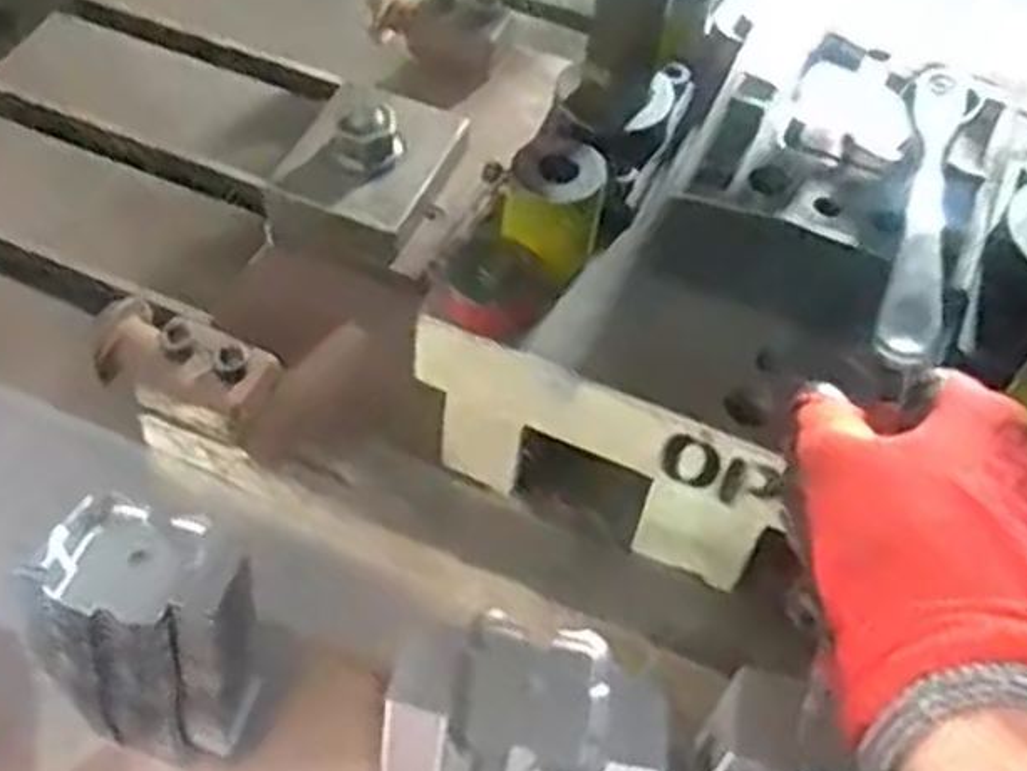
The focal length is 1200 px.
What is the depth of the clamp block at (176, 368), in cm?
60.0
